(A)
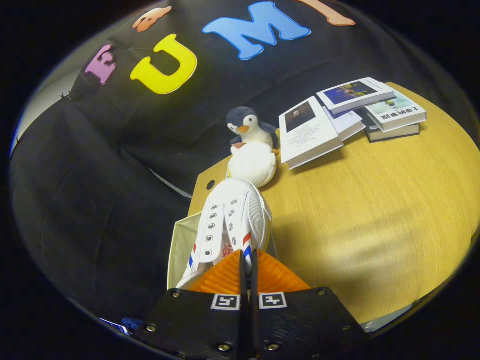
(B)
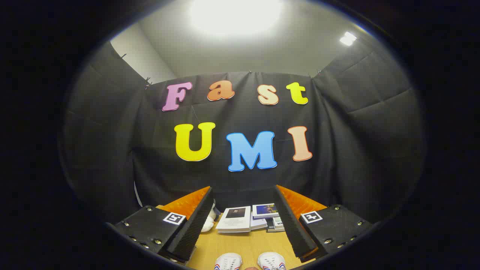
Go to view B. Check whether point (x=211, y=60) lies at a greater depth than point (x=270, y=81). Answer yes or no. yes
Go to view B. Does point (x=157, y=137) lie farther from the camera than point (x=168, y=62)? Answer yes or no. no
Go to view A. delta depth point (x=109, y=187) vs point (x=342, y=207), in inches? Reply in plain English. About 18.1 in.
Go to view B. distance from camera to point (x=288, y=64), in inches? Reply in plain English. Maybe 78.5 in.
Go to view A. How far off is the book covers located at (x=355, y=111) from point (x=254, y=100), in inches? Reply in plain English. Best guess: 17.0 in.
